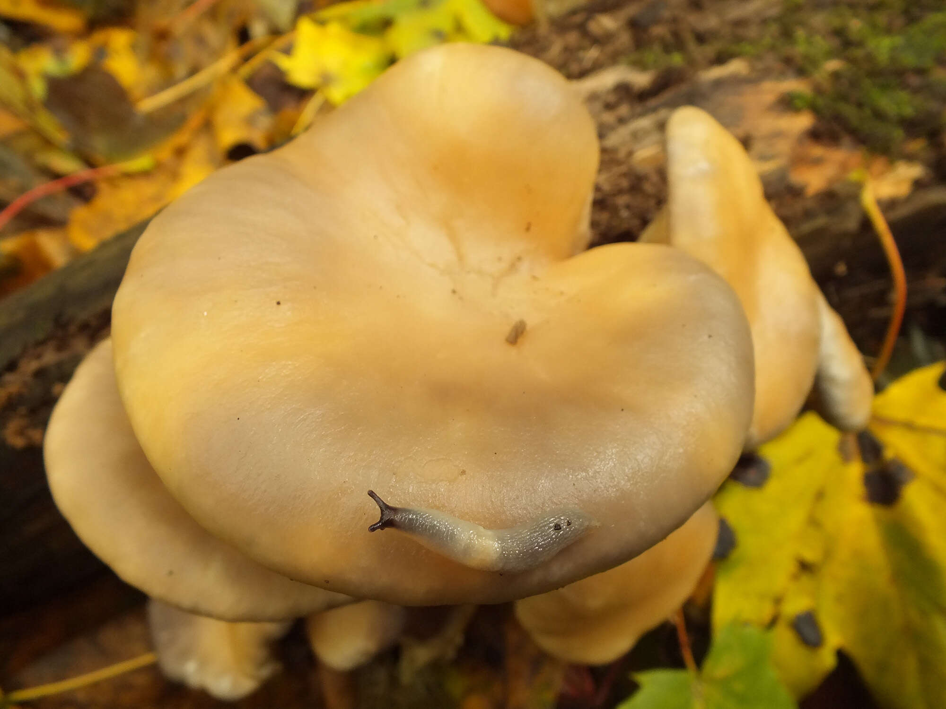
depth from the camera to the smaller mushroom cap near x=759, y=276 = 118 millimetres
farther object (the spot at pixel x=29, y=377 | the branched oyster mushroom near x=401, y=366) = the spot at pixel x=29, y=377
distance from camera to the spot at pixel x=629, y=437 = 79 millimetres
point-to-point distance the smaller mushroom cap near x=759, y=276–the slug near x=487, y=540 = 74 millimetres
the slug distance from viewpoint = 68 millimetres
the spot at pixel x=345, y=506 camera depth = 74 millimetres
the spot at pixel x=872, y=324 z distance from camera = 168 millimetres
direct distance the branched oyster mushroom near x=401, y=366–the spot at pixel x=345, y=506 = 18 millimetres
